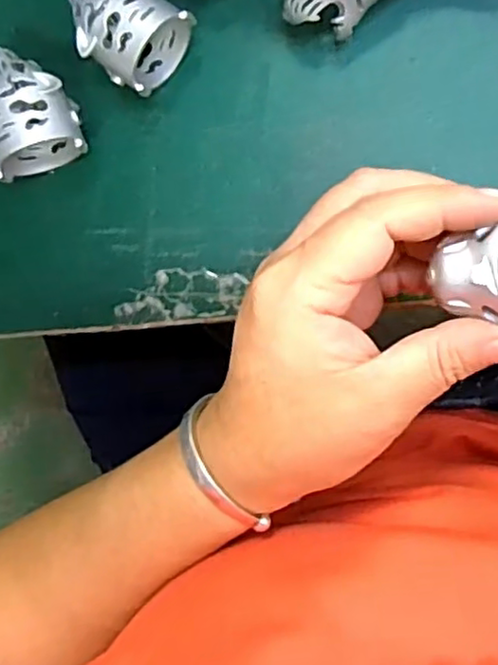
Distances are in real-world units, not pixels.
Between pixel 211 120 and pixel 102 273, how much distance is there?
0.087 meters

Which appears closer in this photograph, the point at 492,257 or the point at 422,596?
the point at 492,257

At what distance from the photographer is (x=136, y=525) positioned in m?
0.241

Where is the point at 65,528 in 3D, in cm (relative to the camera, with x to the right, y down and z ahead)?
(-6.9, 7.3, 26.1)

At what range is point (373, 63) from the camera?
0.929ft

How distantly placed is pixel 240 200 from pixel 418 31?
0.111 meters

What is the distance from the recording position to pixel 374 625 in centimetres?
20.3

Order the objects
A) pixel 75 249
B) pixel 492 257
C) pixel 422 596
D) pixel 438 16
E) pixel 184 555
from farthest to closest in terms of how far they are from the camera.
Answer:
pixel 75 249 → pixel 438 16 → pixel 184 555 → pixel 422 596 → pixel 492 257

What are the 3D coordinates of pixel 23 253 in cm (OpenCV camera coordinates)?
(-10.7, -3.9, 31.4)

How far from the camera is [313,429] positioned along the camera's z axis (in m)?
0.204

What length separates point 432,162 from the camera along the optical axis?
28.1cm

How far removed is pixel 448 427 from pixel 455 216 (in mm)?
203

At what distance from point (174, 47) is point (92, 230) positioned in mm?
93

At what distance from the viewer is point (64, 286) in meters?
0.310

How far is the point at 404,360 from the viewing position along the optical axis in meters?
0.202

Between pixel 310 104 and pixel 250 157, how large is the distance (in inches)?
1.45

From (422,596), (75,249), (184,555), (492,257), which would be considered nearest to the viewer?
(492,257)

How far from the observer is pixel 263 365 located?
0.665 feet

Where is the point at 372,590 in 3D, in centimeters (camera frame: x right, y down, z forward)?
(3.9, 8.0, 21.3)

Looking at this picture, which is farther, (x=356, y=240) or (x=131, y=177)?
(x=131, y=177)

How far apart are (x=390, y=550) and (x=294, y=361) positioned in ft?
0.252

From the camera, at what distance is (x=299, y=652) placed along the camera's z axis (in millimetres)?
197

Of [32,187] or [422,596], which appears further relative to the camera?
[32,187]
